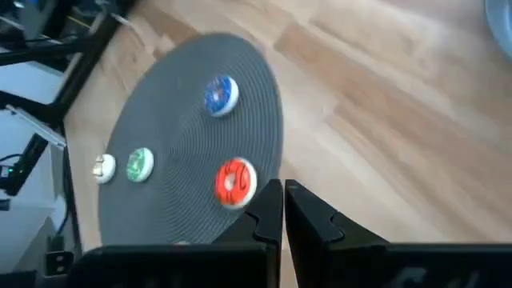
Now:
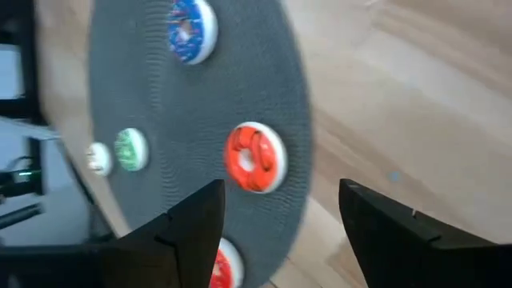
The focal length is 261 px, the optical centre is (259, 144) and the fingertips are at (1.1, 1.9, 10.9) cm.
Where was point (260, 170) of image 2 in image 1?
[238, 189]
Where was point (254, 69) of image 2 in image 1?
[252, 128]
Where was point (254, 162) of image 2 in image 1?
[235, 183]
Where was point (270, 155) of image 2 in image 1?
[247, 181]
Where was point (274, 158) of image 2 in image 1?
[248, 183]
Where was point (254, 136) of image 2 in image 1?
[239, 166]
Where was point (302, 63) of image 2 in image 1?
[281, 132]
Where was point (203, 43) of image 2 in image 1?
[226, 105]
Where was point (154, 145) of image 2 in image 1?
[159, 164]
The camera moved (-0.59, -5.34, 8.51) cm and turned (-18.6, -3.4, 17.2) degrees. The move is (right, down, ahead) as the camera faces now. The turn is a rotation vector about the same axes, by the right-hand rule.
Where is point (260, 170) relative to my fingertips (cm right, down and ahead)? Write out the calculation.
In image 1: (238, 189)
Lens distortion: small
With the camera's turn undone = (238, 189) rotated by (18.6, 3.4, -17.2) degrees = (255, 107)
Disparity in y = 107 − 170 = -63 px
Pixels from centre = 107 − 144 = -37 px
Depth = (focal length × move down − pixels from centre × move ahead) / disparity = (261 × (-5.34) − (-37) × 8.51) / (-63) = (-1393.74 − (-314.87)) / (-63) = -1078.87 / (-63) = 17.1 cm
Right of the camera = (x − centre x) × depth / focal length = (260 − 259) × 17.1 / 261 = 0.1 cm
Down from the camera = (y − centre y) × depth / focal length = (170 − 144) × 17.1 / 261 = 1.7 cm
From the fingertips = (right, down, depth) − fingertips = (0.1, 1.7, 17.1) − (1.1, 1.9, 10.9) = (-1.0, -0.2, 6.2) cm
If I closed now, would that point be between the fingertips? no
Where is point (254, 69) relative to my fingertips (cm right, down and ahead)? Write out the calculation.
In image 1: (252, 128)
Lens distortion: small
With the camera's turn undone = (252, 128) rotated by (18.6, 3.4, -17.2) degrees = (249, 40)
Disparity in y = 40 − 69 = -29 px
Pixels from centre = 40 − 144 = -104 px
Depth = (focal length × move down − pixels from centre × move ahead) / disparity = (261 × (-5.34) − (-104) × 8.51) / (-29) = (-1393.74 − (-885.04)) / (-29) = -508.7 / (-29) = 17.5 cm
Right of the camera = (x − centre x) × depth / focal length = (254 − 259) × 17.5 / 261 = -0.3 cm
Down from the camera = (y − centre y) × depth / focal length = (69 − 144) × 17.5 / 261 = -5.0 cm
From the fingertips = (right, down, depth) − fingertips = (-0.3, -5.0, 17.5) − (1.1, 1.9, 10.9) = (-1.4, -6.9, 6.6) cm
If I closed now, would that point be between the fingertips? no
